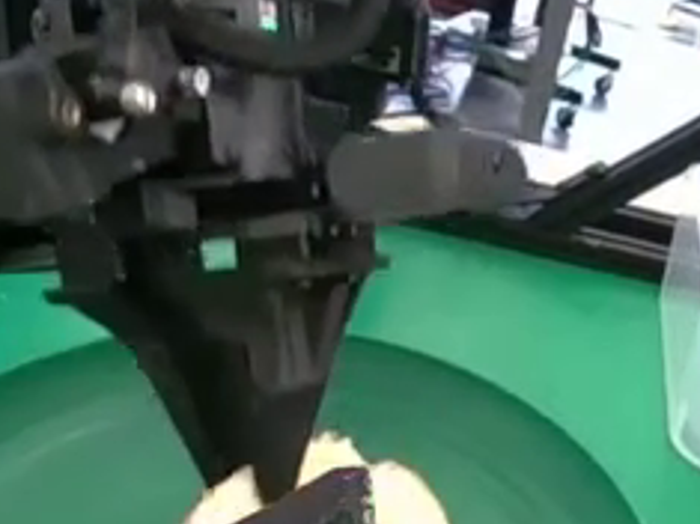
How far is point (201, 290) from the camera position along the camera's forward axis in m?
0.276

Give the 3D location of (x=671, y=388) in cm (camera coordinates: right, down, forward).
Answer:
(16.2, 6.4, 46.8)

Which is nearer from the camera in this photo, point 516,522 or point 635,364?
point 516,522

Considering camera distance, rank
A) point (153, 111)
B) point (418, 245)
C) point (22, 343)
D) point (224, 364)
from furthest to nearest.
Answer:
point (418, 245), point (22, 343), point (224, 364), point (153, 111)

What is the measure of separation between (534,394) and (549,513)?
0.114 m

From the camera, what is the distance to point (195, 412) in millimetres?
287

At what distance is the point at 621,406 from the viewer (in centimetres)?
46.3

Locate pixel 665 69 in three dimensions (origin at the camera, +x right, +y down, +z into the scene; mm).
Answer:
(1172, -725, 3512)

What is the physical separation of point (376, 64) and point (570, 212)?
0.469ft

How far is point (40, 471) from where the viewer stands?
353 millimetres

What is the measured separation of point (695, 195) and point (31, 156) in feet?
1.320

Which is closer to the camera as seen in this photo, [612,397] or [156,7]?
[156,7]

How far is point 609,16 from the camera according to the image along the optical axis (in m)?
3.761

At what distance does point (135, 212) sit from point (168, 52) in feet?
0.140

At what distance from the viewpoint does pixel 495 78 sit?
2.818 meters

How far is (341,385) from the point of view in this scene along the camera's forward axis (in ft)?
1.329

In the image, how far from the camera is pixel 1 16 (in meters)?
0.494

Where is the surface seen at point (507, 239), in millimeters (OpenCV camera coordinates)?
(98, -14, 595)

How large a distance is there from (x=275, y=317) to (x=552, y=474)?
14.5cm

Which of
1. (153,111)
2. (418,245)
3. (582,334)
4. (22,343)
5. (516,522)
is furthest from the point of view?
(418,245)

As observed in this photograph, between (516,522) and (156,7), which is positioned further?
(516,522)

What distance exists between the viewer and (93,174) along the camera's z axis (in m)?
0.236

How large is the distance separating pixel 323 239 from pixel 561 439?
15.3 cm
